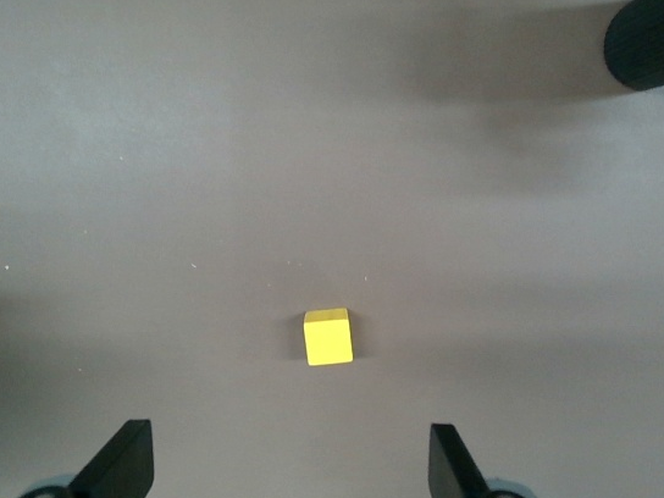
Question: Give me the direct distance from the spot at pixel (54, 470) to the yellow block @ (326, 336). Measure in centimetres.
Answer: Straight line: 40 cm.

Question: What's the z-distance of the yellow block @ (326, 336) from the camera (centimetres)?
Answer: The yellow block @ (326, 336) sits about 51 cm away.

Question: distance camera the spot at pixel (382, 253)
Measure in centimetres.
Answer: 54 cm, roughly.

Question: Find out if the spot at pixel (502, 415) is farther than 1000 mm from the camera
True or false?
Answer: False

